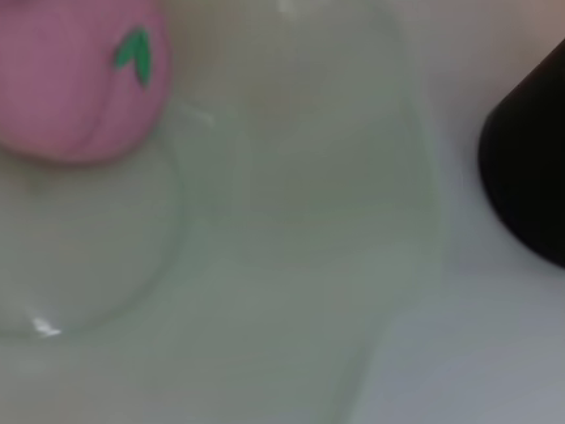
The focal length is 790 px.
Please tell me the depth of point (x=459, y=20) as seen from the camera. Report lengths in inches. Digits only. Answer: 12.8
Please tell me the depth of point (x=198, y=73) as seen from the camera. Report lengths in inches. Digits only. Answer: 10.7
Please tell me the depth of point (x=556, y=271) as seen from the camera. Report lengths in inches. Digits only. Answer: 11.4
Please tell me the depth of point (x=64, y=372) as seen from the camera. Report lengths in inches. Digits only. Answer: 8.9
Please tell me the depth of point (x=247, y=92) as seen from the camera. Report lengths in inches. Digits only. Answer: 10.8
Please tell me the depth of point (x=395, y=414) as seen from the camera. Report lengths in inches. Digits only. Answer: 9.8
